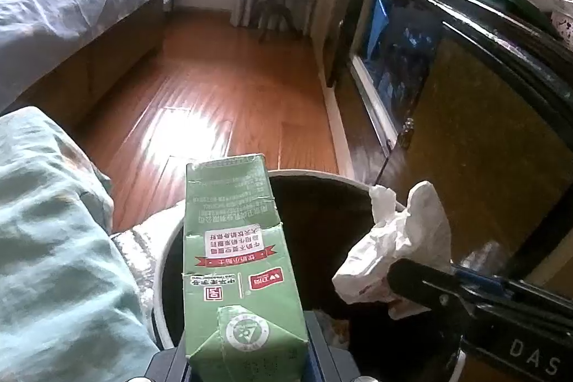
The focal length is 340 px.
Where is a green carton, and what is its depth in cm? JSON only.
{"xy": [245, 336], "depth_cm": 8.5}
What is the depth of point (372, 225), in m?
0.265
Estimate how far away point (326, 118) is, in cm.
126.1
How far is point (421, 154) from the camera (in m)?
0.471
